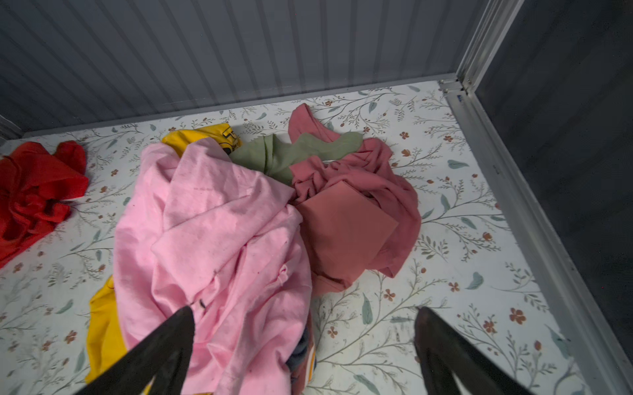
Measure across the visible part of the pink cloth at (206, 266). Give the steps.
Real size ≈ 22.3 cm
Edge pixels: (114, 266), (309, 266)
Size in the image = 309 - 114 = 195 px
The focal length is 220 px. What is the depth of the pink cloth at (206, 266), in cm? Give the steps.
Depth = focal length * real size / size in the image = 220 * 22.3 / 195 = 25.2 cm
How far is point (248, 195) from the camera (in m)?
0.277
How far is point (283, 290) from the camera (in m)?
0.221
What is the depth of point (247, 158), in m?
0.369
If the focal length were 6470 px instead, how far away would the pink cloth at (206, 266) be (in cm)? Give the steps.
Depth = focal length * real size / size in the image = 6470 * 22.3 / 195 = 739.9 cm
